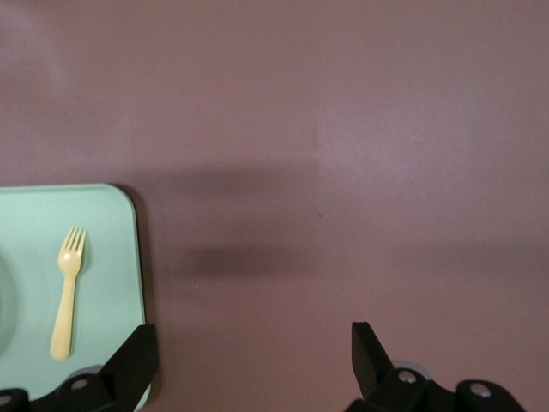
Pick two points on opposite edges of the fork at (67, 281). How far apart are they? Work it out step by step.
Real span ~ 16.1 cm
Edges: (56, 360), (75, 227)
Apparent span = sqrt((75 - 56)**2 + (360 - 227)**2) = 134 px
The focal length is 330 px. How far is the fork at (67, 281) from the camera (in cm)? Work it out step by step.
Depth = focal length * real span / apparent span = 330 * 16.1 / 134 = 39.6 cm
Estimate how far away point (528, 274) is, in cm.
33.1
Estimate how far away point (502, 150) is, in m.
0.320
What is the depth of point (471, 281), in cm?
33.8
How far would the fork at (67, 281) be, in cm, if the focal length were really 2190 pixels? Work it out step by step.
Depth = focal length * real span / apparent span = 2190 * 16.1 / 134 = 263.1 cm
